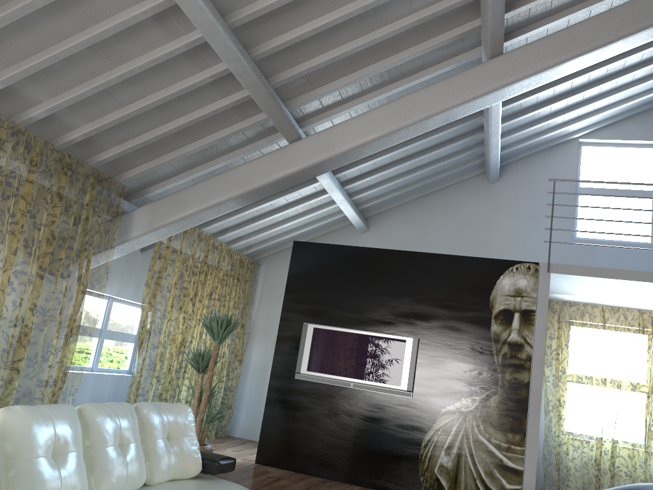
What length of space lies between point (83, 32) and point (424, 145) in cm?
422

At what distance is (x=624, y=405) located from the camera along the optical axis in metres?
11.4

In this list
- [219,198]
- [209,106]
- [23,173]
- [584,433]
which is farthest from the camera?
[584,433]

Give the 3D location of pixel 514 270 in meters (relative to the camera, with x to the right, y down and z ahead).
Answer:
(2.03, 0.28, 6.12)

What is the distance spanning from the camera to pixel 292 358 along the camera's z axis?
258 inches

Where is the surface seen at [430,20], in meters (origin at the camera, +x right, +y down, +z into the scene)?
(0.88, -1.90, 4.79)

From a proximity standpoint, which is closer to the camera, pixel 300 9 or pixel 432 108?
pixel 300 9

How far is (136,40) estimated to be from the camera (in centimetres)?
405

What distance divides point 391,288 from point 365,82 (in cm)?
233

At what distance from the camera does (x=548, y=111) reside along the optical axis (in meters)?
7.09

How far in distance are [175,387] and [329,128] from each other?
9.15 m

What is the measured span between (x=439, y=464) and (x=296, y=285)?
8.26ft

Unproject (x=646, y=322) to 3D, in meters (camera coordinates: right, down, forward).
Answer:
(6.84, 1.65, 12.07)

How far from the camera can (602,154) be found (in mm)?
7942

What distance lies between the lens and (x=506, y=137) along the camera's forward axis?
7.27m

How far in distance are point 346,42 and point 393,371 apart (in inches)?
135

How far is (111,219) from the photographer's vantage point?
34.0ft

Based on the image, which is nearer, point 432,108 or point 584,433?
point 432,108

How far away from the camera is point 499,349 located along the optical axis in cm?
596

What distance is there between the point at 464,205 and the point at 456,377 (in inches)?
117

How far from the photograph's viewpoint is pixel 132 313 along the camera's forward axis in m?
7.51

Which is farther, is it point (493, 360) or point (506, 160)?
point (506, 160)

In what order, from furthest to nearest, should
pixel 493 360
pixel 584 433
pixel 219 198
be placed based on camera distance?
1. pixel 584 433
2. pixel 493 360
3. pixel 219 198
